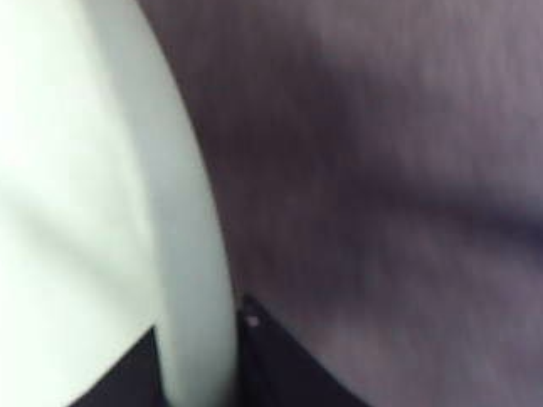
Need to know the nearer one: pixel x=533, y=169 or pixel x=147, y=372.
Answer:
pixel x=147, y=372
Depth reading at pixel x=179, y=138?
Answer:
4.0 inches
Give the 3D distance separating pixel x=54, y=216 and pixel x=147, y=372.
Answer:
3.5 inches
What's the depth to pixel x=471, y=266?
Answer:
7.0 inches
